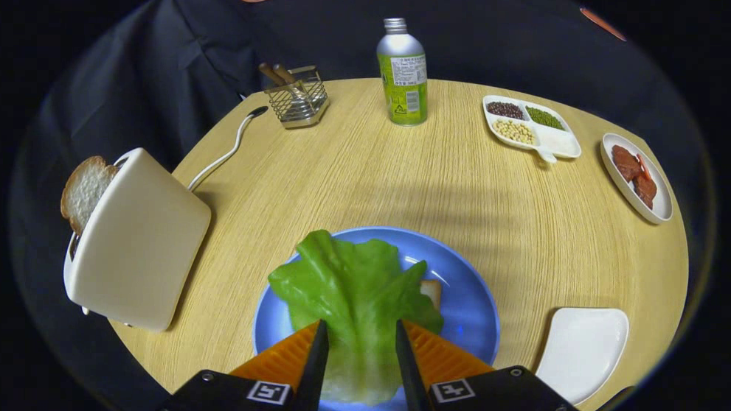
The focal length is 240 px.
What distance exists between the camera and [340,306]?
140 mm

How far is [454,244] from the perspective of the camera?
0.740 ft

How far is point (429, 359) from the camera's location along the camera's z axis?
0.09 meters

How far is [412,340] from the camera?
106mm

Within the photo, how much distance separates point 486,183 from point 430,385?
258mm

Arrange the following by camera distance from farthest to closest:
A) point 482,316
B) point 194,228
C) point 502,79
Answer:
1. point 502,79
2. point 194,228
3. point 482,316

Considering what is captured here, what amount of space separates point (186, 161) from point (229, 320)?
1.532 feet

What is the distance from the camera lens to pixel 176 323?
0.684 feet

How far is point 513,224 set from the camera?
224 millimetres

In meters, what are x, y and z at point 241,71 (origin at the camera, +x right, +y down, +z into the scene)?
(-0.462, -0.602, 0.697)

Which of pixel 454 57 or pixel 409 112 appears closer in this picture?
pixel 409 112

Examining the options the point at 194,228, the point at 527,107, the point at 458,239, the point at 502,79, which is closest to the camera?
the point at 458,239

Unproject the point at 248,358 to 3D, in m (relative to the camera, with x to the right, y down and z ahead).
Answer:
(-0.121, 0.176, 0.178)

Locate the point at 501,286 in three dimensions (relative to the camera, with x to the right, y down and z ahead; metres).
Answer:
(0.127, 0.084, 0.188)

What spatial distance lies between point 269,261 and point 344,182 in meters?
0.14

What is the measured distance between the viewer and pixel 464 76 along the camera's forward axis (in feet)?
1.52

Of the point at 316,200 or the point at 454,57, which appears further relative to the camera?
the point at 454,57

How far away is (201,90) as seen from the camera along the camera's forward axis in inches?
25.77

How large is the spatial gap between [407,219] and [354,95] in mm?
354

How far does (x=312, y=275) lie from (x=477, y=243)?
16.3 cm

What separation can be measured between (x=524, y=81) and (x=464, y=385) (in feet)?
2.02

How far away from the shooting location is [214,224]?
0.31 m

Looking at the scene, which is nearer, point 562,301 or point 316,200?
point 562,301
